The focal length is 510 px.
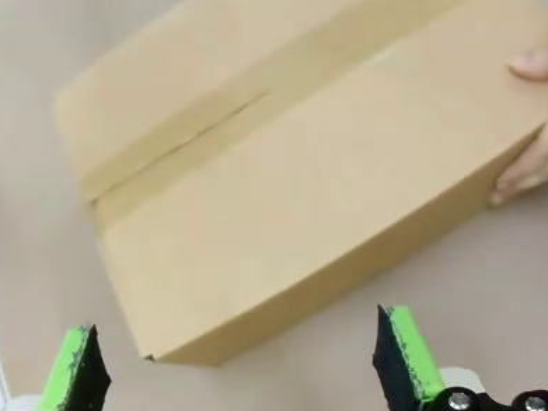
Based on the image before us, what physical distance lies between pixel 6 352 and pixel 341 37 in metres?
0.43

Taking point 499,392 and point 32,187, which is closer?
point 499,392

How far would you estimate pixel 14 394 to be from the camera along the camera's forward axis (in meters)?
0.44

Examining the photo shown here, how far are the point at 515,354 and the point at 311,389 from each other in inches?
6.16

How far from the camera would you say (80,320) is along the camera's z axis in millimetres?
447

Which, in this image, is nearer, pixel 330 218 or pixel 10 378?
pixel 330 218

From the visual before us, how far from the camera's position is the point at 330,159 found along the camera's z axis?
12.32 inches

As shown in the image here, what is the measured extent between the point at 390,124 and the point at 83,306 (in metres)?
0.32

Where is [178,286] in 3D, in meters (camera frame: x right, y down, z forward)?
(-0.058, 0.050, 0.311)

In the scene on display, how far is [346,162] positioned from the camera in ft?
1.02

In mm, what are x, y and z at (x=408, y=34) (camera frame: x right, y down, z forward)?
(93, -114, 327)

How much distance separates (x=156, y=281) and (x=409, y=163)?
0.565 ft

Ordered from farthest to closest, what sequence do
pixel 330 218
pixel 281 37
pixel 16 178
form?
pixel 16 178
pixel 281 37
pixel 330 218

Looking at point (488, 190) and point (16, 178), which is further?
point (16, 178)

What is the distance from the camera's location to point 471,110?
29.7cm

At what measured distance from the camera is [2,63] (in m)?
0.60

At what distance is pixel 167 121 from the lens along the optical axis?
1.160 ft

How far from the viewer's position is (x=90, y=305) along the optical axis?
1.474 feet

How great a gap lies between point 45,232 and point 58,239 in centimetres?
2.1

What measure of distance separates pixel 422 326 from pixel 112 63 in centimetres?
31.6

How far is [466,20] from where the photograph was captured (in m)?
0.32

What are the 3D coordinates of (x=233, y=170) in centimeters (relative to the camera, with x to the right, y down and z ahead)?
(-2.6, -2.2, 32.7)

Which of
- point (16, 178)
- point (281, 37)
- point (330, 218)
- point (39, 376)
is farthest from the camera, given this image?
point (16, 178)
